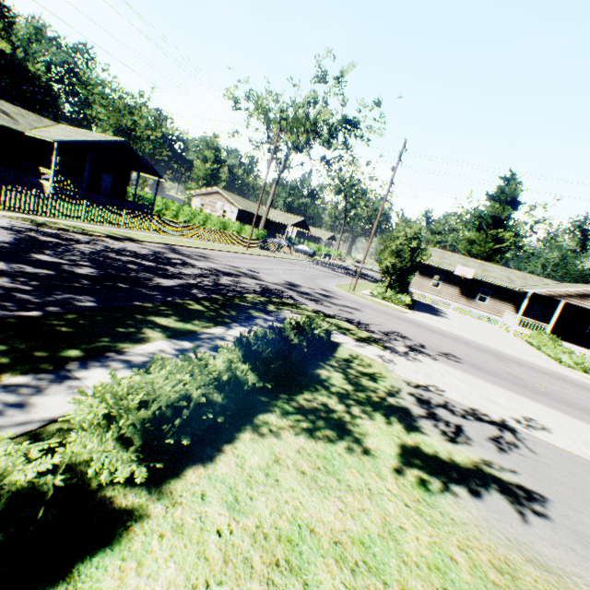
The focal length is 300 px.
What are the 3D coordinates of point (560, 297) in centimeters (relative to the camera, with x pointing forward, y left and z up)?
(2620, -2354, -20)

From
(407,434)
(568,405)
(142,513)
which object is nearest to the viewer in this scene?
(142,513)

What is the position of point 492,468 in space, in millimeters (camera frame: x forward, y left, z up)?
(5664, -3797, -3336)

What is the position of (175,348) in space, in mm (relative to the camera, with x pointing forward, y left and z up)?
(6270, 2537, -1127)

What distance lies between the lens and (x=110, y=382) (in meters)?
4.61

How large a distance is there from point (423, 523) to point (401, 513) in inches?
11.8

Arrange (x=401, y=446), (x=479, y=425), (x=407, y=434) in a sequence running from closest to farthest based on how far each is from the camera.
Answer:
(x=401, y=446) → (x=407, y=434) → (x=479, y=425)

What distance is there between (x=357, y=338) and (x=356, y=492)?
7255mm

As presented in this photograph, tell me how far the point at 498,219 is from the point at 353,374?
45492 mm

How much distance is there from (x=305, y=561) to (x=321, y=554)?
0.21 meters

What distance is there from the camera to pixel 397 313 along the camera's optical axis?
20391 mm

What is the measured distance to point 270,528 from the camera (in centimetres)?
324

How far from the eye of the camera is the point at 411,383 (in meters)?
8.63

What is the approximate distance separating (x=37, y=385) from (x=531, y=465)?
9.13m

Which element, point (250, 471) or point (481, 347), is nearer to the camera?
point (250, 471)

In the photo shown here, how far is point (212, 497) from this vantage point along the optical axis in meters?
3.39

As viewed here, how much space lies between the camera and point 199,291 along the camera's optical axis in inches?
442

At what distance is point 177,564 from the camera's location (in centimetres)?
266

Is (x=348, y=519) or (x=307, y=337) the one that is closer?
(x=348, y=519)

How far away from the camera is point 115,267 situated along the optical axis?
10.9 metres

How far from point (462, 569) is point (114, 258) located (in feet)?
44.4

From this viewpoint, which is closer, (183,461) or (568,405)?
(183,461)

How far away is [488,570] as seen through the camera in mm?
3551
